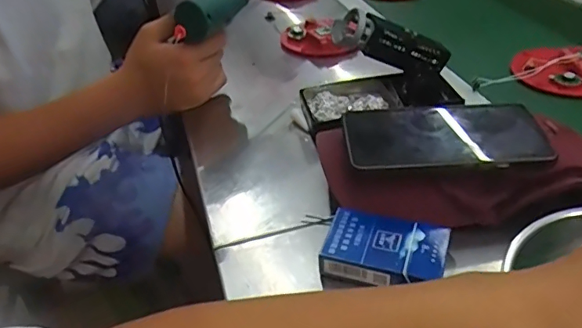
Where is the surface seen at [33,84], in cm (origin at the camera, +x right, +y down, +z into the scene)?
(-38.6, -12.0, 73.8)

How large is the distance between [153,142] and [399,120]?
0.630 m

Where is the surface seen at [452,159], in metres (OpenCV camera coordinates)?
(0.130, -0.004, 0.397)

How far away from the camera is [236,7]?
56.4 centimetres

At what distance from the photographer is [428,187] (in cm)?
39.6

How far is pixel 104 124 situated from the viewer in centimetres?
58.8

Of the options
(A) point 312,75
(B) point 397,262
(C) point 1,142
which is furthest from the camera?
(A) point 312,75

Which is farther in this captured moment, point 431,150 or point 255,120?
point 255,120

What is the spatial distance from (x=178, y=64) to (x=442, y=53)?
280 millimetres

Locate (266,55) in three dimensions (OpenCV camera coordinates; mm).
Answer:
(-34, -154, 694)

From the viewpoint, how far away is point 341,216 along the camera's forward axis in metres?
0.395

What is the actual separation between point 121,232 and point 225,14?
0.359 m

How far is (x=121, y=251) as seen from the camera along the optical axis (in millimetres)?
741

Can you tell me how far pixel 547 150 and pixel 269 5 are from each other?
0.539m

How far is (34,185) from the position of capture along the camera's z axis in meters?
0.729

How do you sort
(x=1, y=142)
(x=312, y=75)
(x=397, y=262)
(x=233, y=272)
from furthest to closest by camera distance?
(x=312, y=75) → (x=1, y=142) → (x=233, y=272) → (x=397, y=262)

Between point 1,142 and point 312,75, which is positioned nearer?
point 1,142

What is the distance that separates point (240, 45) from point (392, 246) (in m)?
0.379

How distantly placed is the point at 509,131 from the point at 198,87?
0.339m

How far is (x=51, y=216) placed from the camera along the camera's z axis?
0.707 metres

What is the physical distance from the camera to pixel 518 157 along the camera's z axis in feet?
1.287

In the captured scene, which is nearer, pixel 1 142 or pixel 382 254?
pixel 382 254

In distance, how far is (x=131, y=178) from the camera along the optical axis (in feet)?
2.428
